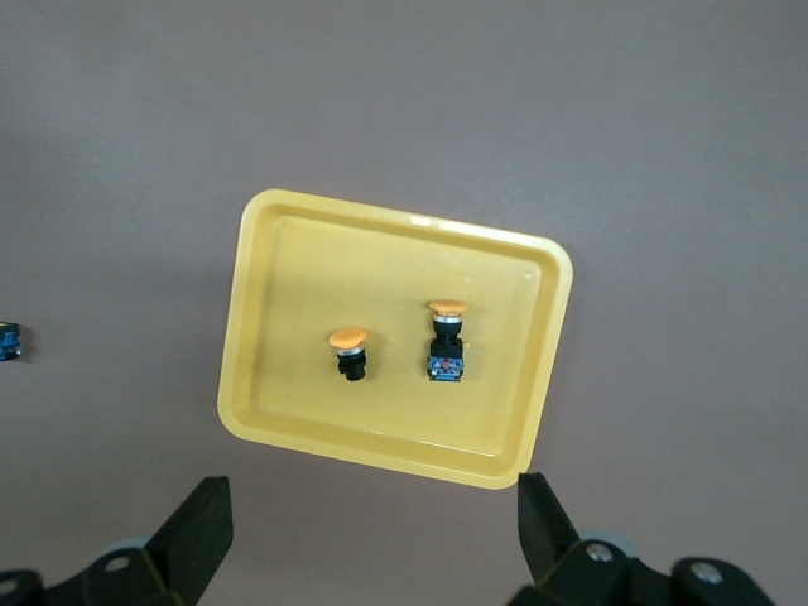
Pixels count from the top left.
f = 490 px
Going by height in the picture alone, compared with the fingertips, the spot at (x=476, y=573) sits lower.
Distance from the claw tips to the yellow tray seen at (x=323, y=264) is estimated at 0.375 meters.
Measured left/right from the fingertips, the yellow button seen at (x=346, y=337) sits 0.047 meters left.
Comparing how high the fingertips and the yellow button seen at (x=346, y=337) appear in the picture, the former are lower.
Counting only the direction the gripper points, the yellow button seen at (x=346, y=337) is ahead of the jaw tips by 0.333 meters.
